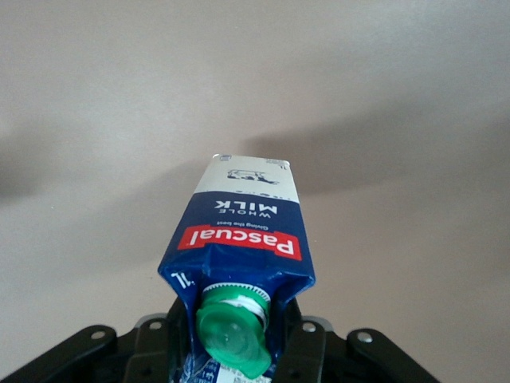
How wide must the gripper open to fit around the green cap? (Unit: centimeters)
2.8cm
